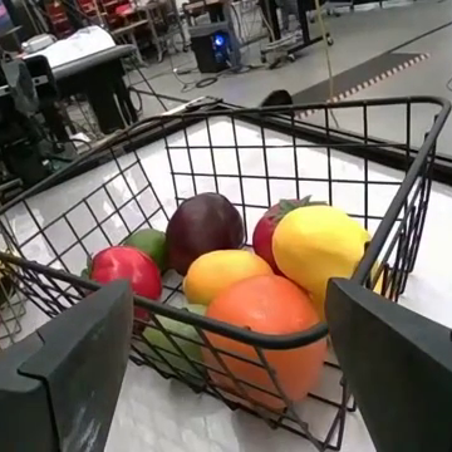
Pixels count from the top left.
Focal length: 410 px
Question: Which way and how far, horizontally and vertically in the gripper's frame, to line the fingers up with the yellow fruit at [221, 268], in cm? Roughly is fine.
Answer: Right: 1 centimetre, down: 8 centimetres

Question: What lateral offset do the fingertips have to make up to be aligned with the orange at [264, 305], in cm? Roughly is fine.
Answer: Right: 3 centimetres

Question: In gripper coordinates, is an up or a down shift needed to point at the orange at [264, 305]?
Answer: Down

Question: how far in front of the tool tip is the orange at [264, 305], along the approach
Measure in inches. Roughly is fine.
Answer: Roughly 4 inches

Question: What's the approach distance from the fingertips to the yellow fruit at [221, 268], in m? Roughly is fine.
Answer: Roughly 0.18 metres

